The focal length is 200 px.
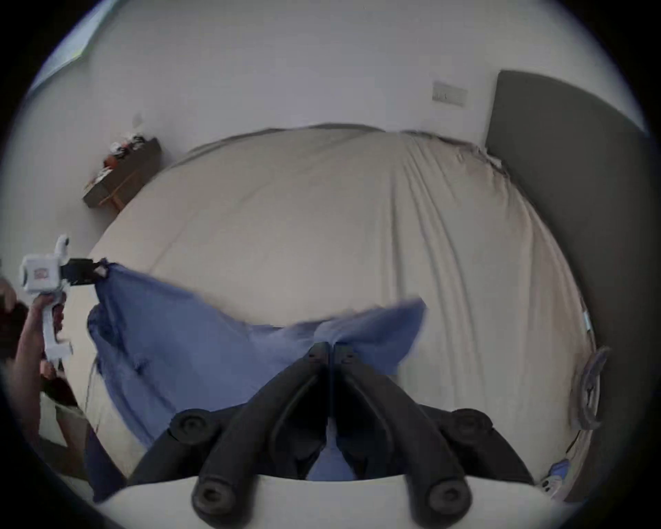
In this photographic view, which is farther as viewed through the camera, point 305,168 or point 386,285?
point 305,168

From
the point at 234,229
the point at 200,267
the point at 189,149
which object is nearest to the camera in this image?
the point at 200,267

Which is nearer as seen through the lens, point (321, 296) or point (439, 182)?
point (321, 296)

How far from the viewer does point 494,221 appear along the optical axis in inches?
16.36

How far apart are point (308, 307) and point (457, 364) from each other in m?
0.245

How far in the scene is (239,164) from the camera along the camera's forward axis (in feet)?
2.270

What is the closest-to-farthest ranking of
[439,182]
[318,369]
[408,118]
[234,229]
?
[318,369], [234,229], [439,182], [408,118]

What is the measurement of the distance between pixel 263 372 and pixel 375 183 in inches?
20.74

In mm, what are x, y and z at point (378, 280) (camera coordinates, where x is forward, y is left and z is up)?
(322, -81, -25)

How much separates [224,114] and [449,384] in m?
1.486

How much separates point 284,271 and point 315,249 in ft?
0.238

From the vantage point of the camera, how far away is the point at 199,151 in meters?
0.988

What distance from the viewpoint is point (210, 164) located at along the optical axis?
752mm

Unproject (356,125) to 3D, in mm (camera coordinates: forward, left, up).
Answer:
(858, -135, 731)

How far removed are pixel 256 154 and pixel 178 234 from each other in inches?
20.66

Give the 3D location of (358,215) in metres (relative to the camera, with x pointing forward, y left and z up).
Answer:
(0.430, -0.064, 0.113)

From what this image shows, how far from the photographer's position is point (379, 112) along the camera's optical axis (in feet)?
2.546

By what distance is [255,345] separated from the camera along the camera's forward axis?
24.6cm

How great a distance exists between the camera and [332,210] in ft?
1.459

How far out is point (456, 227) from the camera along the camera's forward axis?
0.399 meters

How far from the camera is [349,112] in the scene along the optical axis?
804 mm

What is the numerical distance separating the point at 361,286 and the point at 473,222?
366 millimetres
